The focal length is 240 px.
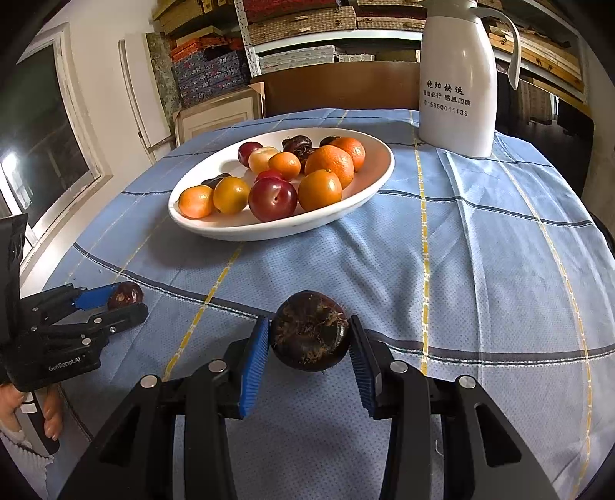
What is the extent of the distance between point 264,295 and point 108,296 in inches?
6.28

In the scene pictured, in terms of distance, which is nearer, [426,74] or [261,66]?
[426,74]

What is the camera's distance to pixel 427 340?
0.404ft

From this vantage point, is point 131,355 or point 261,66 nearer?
point 131,355

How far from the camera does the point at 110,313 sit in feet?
0.424

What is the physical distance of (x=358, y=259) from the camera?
176 mm

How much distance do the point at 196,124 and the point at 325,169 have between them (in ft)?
4.531

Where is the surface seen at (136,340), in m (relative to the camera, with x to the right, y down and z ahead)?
(-0.145, 0.065, 0.152)

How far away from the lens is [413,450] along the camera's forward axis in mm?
40

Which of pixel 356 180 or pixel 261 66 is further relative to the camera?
pixel 261 66

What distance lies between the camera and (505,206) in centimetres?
19.3

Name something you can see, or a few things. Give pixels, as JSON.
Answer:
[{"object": "white jug", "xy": [457, 77]}]

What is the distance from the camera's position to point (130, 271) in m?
0.215

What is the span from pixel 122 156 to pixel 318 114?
1.195 m

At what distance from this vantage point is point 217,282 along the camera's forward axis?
0.182 meters

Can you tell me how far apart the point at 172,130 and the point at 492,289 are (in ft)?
5.654

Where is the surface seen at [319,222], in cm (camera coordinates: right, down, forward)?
(0.8, -2.9, 17.2)

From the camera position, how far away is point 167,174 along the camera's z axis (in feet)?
1.338
